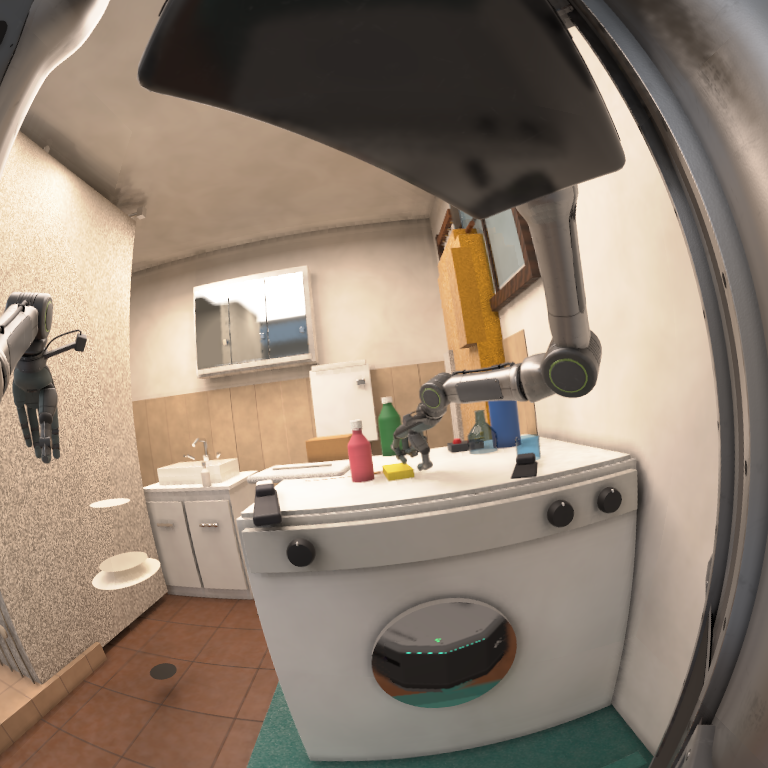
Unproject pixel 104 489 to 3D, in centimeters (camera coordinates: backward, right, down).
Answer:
(-149.2, -144.1, 54.4)

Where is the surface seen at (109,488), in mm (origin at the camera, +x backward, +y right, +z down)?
(-1534, -1441, 548)

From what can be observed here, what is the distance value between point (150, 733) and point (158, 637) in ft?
2.429

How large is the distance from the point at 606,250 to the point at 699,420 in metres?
0.474

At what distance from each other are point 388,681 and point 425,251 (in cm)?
292.5

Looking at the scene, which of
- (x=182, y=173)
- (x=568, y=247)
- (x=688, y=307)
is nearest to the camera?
(x=568, y=247)

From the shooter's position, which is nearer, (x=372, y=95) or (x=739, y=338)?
(x=739, y=338)

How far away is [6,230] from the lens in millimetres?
882

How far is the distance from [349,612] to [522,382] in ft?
2.040

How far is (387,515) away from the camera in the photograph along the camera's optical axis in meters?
0.744

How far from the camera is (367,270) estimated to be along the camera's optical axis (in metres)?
2.949

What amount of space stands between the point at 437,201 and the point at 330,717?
298.0 centimetres

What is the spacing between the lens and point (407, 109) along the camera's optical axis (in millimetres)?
195

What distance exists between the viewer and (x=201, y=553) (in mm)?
1856

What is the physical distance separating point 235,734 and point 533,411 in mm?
1662

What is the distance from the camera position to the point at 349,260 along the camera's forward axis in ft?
9.689

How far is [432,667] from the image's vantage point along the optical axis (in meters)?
0.699

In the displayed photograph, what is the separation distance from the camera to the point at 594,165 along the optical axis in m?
0.257

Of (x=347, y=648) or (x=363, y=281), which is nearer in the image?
(x=347, y=648)

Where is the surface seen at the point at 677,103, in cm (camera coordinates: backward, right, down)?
(-7.3, 10.1, -9.7)

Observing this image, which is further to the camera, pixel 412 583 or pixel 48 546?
pixel 48 546

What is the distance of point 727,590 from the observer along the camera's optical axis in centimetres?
10.2

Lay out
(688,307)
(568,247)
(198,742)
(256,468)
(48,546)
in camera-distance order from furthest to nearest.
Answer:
(256,468) → (48,546) → (198,742) → (688,307) → (568,247)
